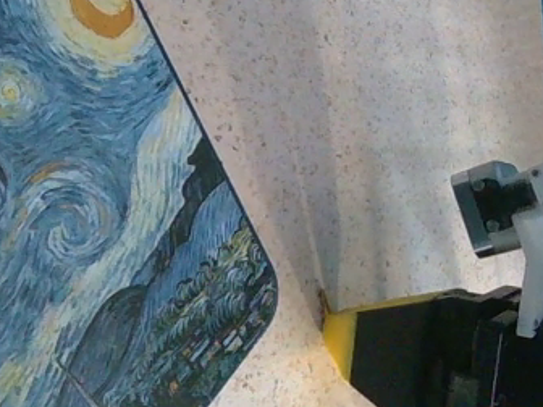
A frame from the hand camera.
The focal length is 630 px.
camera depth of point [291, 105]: 0.336 metres
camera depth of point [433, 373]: 0.296 metres
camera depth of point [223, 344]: 0.186 metres
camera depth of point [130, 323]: 0.161 metres
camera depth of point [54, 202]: 0.145 metres
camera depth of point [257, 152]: 0.314 metres
